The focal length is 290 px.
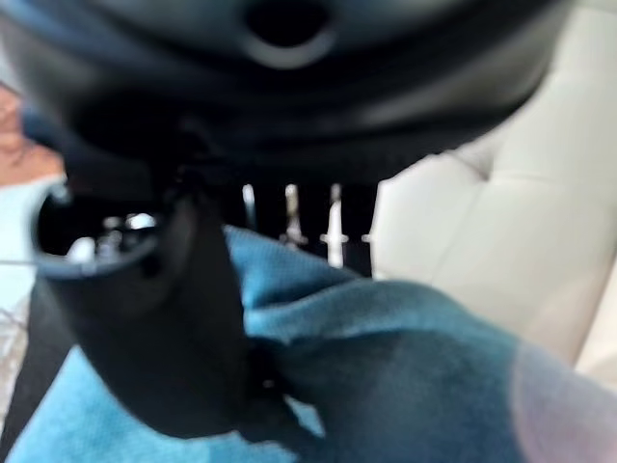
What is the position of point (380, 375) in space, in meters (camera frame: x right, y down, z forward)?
(0.024, 0.044, 0.096)

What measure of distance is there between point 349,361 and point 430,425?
0.103 feet

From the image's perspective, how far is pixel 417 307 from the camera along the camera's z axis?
0.355 ft

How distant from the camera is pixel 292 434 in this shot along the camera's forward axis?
0.094 metres

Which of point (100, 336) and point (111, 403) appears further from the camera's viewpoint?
point (111, 403)

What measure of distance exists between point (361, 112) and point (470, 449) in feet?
0.342

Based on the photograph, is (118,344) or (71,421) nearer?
(118,344)

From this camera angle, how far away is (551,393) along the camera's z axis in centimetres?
9.8

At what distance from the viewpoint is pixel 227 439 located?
0.326 feet

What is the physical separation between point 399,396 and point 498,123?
0.271 ft

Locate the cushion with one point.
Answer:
(405,367)

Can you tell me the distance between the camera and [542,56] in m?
0.053

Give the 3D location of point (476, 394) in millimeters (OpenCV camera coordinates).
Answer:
(55, 50, 94)

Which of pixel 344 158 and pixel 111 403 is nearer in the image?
pixel 344 158

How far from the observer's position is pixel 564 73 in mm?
429

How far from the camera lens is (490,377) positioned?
9.7cm

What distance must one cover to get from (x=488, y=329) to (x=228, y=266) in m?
0.101

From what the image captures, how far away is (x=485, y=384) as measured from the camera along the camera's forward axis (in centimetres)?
9.6
